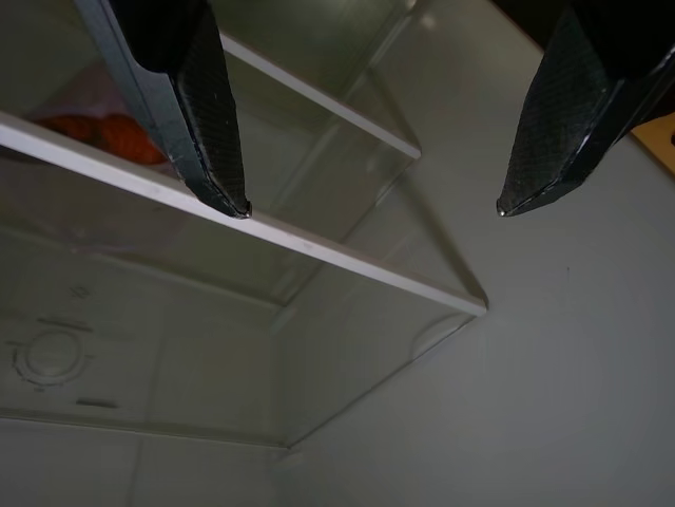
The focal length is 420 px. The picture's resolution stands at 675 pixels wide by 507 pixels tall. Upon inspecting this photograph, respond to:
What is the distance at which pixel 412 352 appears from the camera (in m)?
0.317

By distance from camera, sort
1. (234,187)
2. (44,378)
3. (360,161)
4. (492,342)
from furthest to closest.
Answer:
(360,161), (44,378), (492,342), (234,187)

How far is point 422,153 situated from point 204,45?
339 mm

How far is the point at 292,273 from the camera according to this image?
1.769 feet

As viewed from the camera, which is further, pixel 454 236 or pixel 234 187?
pixel 454 236

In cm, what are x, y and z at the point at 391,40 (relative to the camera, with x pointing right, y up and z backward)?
(6.4, 26.8, -51.0)

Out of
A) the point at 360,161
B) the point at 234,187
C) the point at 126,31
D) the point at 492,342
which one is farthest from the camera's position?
the point at 360,161

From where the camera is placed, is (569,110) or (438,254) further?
(438,254)

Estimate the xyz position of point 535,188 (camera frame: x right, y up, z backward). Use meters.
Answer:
(0.044, 0.016, -0.094)

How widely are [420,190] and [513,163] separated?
270 millimetres

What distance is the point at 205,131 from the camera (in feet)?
0.253

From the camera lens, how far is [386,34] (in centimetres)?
50.9

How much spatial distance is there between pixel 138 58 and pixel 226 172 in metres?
0.034

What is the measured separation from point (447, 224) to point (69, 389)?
35.5 cm

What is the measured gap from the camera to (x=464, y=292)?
0.964 feet

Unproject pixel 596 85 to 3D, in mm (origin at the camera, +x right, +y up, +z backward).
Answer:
(42, 29, -68)

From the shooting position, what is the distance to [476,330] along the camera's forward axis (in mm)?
275

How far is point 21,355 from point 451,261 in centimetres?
36.4

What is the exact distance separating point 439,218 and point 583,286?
0.134 metres

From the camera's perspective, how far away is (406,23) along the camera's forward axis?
49.8 centimetres

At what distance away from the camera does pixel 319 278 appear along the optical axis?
1.602 feet

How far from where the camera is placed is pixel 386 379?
0.329 meters
